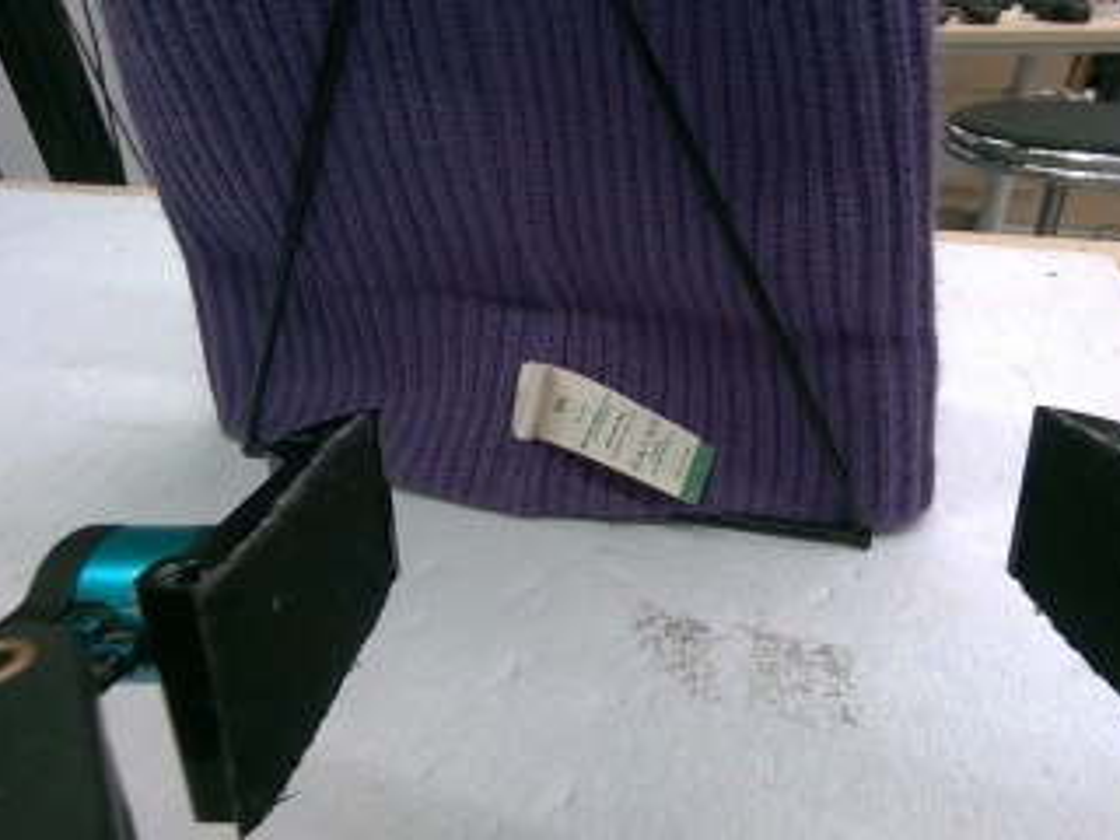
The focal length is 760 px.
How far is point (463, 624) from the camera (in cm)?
18.2
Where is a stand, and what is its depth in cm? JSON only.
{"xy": [740, 264], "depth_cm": 17.1}
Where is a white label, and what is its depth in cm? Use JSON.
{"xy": [610, 428], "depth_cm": 20.3}
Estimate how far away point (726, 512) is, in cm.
20.7
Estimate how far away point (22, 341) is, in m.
0.323
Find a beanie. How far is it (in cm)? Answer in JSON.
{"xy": [547, 225], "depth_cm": 19.1}
